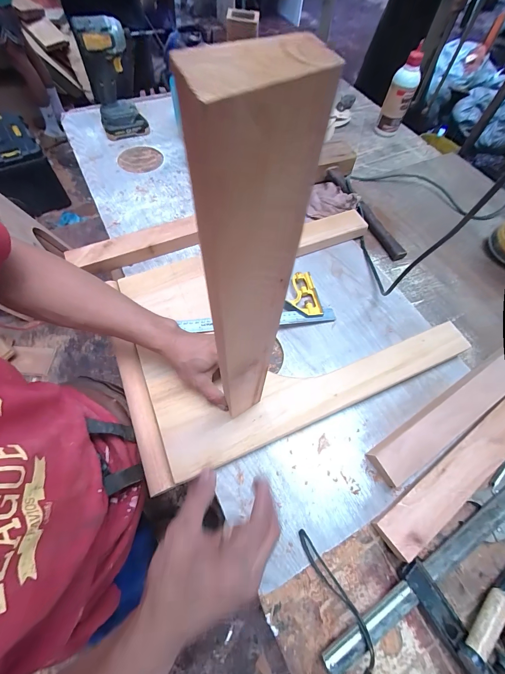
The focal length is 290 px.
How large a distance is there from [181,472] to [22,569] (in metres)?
0.18

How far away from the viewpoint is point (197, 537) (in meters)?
0.24

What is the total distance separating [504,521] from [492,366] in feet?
0.76

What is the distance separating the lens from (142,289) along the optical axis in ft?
1.70

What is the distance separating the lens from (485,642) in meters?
0.33

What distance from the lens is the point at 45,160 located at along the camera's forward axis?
183.8cm

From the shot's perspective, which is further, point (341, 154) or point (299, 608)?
point (341, 154)

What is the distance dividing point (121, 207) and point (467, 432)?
808 mm

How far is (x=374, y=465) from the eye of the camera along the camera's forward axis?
0.44 metres

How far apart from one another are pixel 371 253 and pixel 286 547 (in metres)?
0.57

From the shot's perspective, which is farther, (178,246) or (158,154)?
(158,154)

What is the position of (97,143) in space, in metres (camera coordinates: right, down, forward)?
(-0.432, -0.537, 0.798)

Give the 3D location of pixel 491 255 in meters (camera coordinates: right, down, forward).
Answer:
(0.546, -0.187, 0.656)

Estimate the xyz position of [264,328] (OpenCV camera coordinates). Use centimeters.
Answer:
(0.9, -0.7, 22.2)

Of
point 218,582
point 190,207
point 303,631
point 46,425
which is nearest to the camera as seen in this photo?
point 218,582

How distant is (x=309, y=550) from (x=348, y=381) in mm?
238

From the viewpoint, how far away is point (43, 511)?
0.26 meters

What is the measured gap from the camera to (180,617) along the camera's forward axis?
21.7cm

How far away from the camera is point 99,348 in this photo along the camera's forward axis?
1457 mm

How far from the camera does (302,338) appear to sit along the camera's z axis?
52.9cm

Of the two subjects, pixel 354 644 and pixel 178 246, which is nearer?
pixel 354 644

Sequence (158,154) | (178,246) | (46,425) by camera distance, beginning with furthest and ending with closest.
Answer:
(158,154)
(178,246)
(46,425)

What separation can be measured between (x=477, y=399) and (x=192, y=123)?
54.7 cm
